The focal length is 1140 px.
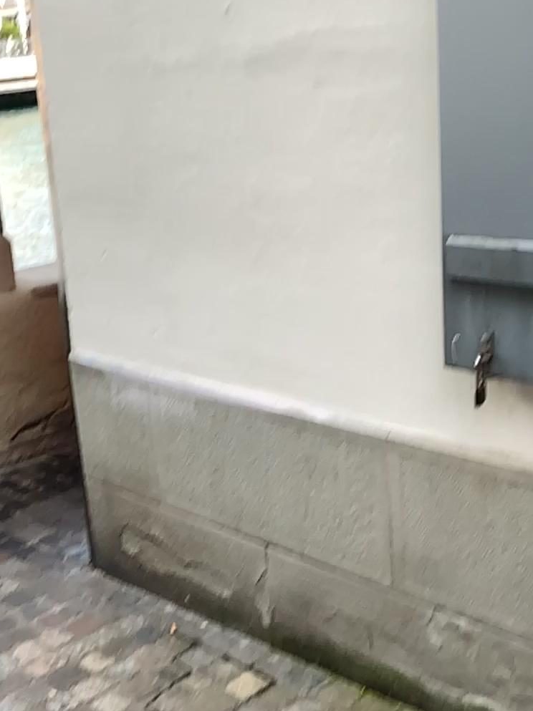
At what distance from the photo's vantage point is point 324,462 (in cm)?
271

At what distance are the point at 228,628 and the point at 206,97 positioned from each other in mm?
1406

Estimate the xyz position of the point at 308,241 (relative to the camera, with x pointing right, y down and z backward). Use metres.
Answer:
(0.09, -0.26, -2.62)

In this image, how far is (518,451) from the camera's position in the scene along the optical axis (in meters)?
2.29

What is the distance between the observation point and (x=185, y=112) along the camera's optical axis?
283 cm

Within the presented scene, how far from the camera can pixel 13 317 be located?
446cm

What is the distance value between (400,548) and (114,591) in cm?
114

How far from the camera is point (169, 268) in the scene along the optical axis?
3.02 meters

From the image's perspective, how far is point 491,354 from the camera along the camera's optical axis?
7.39 ft

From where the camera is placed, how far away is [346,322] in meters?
2.58

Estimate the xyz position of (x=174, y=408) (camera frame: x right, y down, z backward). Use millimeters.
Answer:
(-250, 144, -3087)

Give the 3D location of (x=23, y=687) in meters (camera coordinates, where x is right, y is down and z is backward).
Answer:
(-0.63, 0.86, -2.87)

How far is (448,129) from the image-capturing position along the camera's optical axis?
2.21 metres

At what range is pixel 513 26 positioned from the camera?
6.67 feet
